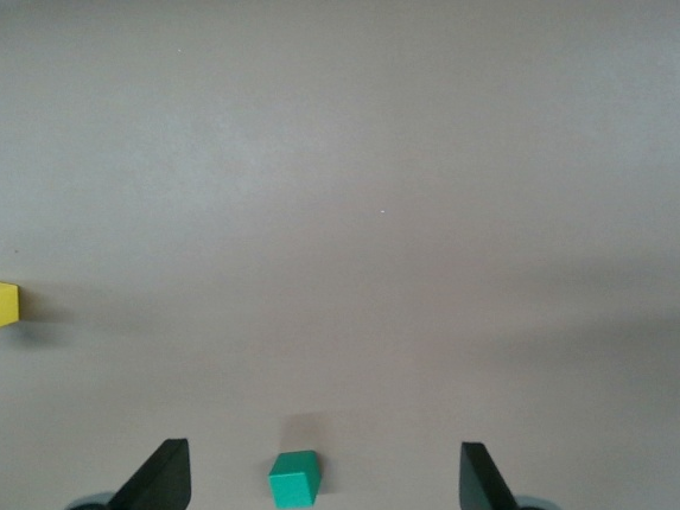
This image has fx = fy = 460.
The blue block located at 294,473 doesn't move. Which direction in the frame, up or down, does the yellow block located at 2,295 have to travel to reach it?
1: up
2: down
2: down

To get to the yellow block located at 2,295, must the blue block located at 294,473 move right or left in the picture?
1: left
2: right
1: left

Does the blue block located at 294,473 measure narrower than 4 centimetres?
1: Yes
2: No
2: No

